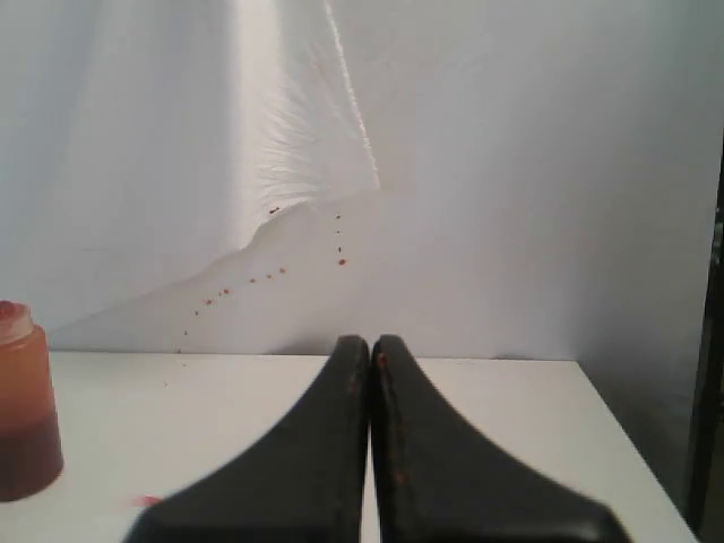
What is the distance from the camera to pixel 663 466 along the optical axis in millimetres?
812

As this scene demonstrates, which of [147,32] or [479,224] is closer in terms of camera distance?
[147,32]

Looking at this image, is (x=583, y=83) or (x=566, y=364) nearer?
(x=583, y=83)

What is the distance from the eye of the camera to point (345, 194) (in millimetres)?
715

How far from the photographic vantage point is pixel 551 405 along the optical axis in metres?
0.67

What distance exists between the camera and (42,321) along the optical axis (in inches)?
31.37

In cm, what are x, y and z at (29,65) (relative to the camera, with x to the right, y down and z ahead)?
(-39.5, -21.9, 67.0)

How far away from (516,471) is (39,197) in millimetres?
797

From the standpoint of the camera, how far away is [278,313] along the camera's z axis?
783 millimetres

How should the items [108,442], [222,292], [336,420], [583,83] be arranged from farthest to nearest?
[222,292]
[583,83]
[108,442]
[336,420]

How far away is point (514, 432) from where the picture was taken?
61.7 cm

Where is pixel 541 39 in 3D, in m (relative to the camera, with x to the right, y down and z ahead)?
(0.208, -0.243, 0.651)

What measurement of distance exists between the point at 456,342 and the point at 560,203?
0.24m

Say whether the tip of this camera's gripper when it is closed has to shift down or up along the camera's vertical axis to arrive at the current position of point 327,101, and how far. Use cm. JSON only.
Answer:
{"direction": "up", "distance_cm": 21.3}

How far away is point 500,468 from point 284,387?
0.67 meters

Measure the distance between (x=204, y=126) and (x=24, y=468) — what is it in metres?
0.40

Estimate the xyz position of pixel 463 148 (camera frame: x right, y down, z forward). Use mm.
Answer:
(127, -125, 697)

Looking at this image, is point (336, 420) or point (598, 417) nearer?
point (336, 420)

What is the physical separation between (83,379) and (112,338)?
0.286ft

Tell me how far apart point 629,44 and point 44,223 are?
0.76 meters

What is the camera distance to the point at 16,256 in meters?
0.76

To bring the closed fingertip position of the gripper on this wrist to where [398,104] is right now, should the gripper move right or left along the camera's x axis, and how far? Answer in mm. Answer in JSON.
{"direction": "right", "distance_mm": 44}

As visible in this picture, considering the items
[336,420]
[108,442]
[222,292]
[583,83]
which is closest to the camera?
[336,420]

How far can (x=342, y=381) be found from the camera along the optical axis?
0.09 meters

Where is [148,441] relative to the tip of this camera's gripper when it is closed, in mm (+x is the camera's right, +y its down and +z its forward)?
(-227, 170, 474)

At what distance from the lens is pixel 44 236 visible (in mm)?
748

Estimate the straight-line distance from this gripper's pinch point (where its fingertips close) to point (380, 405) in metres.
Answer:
0.03
